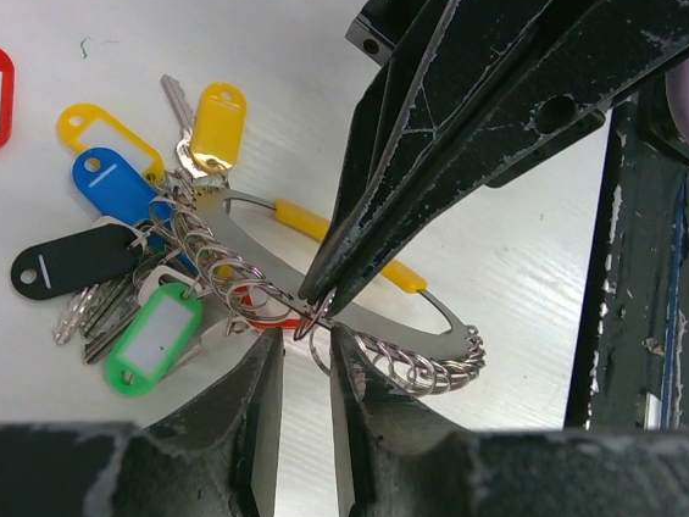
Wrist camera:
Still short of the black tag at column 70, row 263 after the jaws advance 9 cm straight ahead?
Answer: No.
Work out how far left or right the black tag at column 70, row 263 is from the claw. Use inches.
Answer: Left by 3.6 in.
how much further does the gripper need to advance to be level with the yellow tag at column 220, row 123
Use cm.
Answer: 11.8 cm.
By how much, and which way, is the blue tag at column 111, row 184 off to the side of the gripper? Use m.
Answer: Left by 0.080 m.
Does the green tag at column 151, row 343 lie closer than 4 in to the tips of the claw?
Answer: Yes.
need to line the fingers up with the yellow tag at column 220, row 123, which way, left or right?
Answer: Left.
